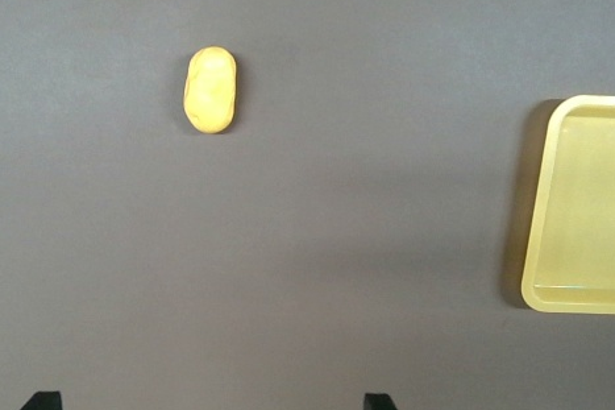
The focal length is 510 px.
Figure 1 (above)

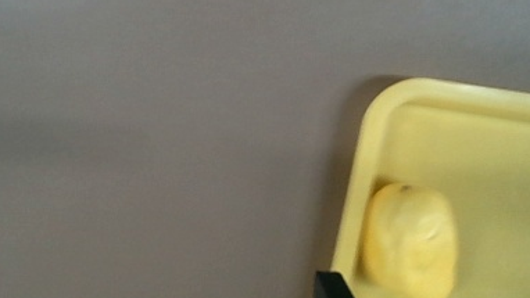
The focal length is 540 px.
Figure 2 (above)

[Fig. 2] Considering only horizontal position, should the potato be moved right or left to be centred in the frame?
Left
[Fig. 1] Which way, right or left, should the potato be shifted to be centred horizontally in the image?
Right
